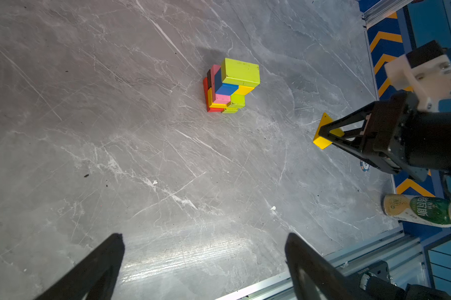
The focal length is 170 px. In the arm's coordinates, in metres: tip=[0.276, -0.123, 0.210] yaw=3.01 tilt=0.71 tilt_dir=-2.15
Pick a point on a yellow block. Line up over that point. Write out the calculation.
Yellow block: pixel (239, 72)
Where the gripper would land: (160, 200)
Offset right in the image ≈ 0.098 m
Offset up in the image ≈ 0.180 m
Image right, in the arm's axes = (cos(yaw), sin(yaw)) = (cos(3.01), sin(3.01)) = (-0.991, 0.131)
Image up, in the arm's axes = (-sin(yaw), cos(yaw)) = (-0.131, -0.991)
Move = offset right × image right + offset up × image up = 0.098 × (-0.991, 0.131) + 0.180 × (-0.131, -0.991) = (-0.121, -0.166) m
Goal = tip + move = (0.276, -0.123) + (-0.121, -0.166) = (0.155, -0.289) m
Distance to move = √((-0.121)² + (-0.166)²) = 0.205 m
Already lined up (within 0.02 m)? 0.205 ≥ 0.02, so no
